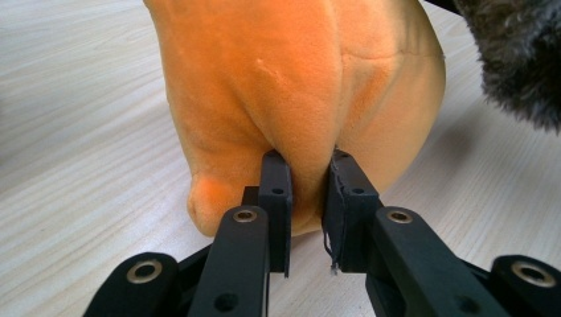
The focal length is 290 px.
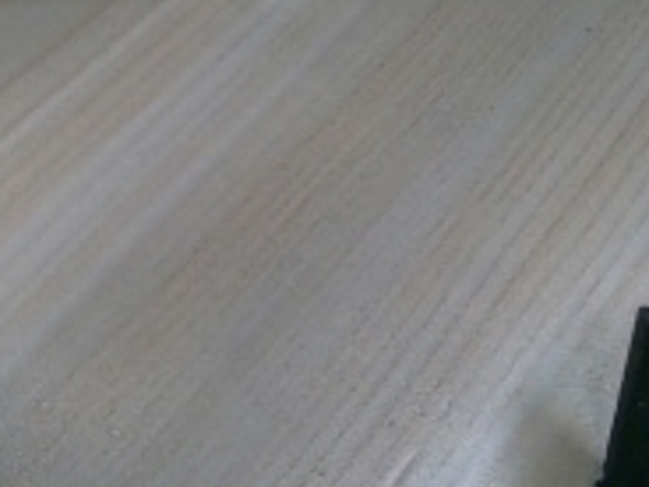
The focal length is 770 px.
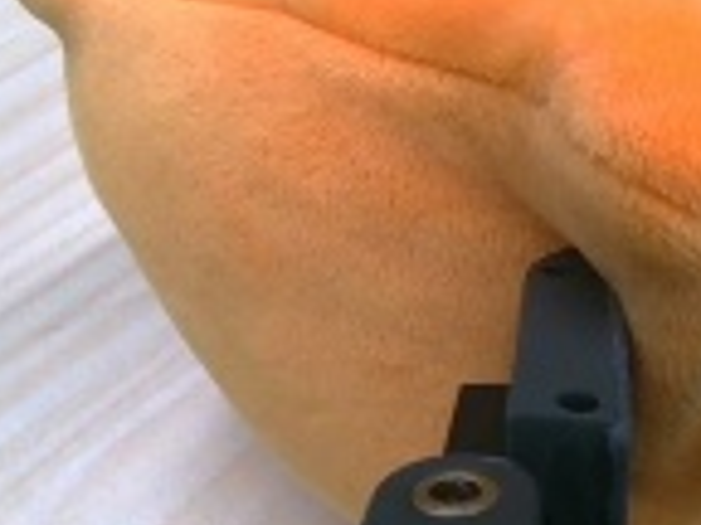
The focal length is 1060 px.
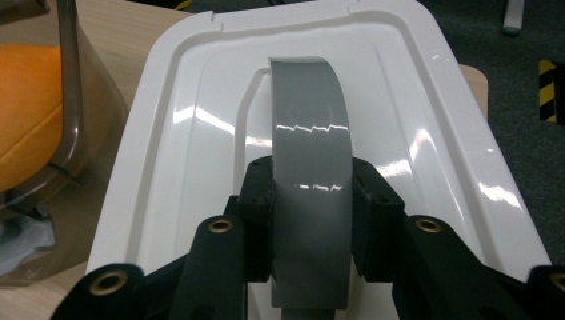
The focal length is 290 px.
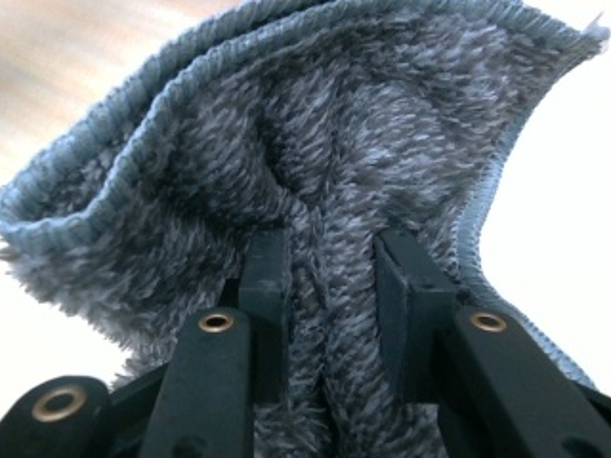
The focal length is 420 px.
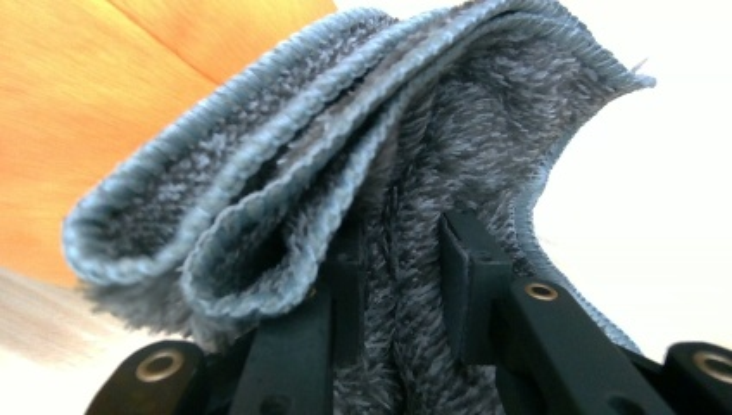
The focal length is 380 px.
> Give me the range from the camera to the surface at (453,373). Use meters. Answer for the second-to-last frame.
around 0.069 meters
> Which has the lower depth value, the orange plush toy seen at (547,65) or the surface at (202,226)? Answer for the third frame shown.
the orange plush toy seen at (547,65)
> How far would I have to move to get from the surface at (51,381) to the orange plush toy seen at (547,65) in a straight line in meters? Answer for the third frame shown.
around 0.133 meters
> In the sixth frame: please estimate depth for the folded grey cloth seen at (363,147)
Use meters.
around 0.071 meters
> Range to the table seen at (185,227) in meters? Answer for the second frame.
around 0.114 meters
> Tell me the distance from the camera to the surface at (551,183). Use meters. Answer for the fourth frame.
around 0.961 meters
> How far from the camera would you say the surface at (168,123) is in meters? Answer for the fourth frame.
around 0.160 meters
